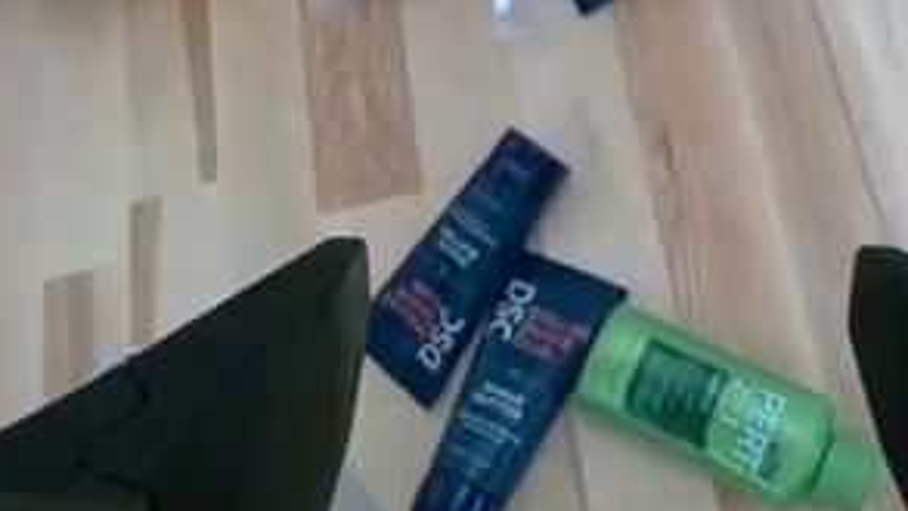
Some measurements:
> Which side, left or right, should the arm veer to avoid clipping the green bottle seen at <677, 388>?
left
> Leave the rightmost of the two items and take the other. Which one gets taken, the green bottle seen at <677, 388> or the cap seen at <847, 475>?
the green bottle
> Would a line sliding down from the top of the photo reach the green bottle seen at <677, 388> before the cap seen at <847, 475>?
yes
